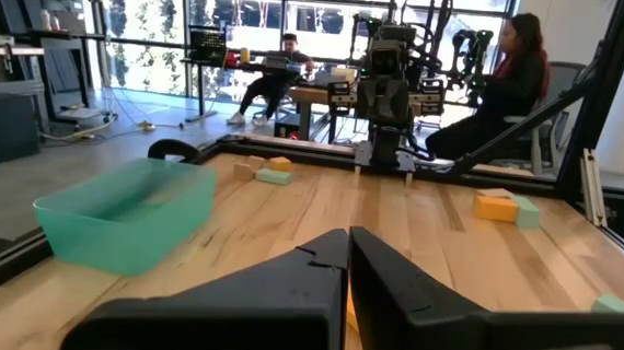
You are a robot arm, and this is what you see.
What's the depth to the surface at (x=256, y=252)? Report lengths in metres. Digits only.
0.435

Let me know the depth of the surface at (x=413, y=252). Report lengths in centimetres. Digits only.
46.5

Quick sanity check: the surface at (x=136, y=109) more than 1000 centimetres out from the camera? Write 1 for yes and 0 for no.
0

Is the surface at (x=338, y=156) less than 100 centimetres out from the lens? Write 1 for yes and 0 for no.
1

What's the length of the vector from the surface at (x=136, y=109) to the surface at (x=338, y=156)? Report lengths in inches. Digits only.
168.7

